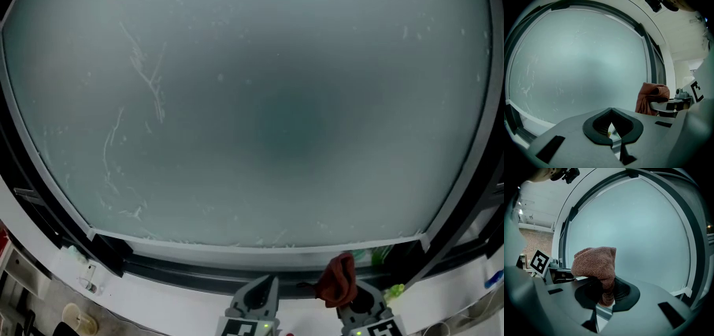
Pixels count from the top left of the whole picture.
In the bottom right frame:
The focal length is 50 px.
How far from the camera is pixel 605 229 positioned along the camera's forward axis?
387 millimetres

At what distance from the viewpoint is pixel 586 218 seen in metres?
0.558

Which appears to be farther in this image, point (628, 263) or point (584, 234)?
point (584, 234)

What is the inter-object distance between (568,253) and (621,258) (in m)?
1.034

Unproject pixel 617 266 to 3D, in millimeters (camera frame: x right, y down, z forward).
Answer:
(56, 104, 324)

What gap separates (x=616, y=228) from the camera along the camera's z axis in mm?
340

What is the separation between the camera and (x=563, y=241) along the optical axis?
81.5cm

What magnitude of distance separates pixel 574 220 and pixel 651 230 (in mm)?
1215

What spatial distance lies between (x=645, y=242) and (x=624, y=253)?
0.143 m

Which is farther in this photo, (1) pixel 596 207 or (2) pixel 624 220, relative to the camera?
(1) pixel 596 207

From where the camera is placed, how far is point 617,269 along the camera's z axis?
32.4 centimetres

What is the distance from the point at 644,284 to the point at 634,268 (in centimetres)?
12.8

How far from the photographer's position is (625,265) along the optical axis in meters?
0.296

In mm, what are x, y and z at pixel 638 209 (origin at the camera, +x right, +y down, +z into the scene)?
(210, -289, 256)

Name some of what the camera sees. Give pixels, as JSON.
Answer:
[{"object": "rust cloth", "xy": [596, 263]}]

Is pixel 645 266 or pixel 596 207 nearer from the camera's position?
pixel 645 266

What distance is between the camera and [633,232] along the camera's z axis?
28.0 centimetres

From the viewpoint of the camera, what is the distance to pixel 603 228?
40.2cm
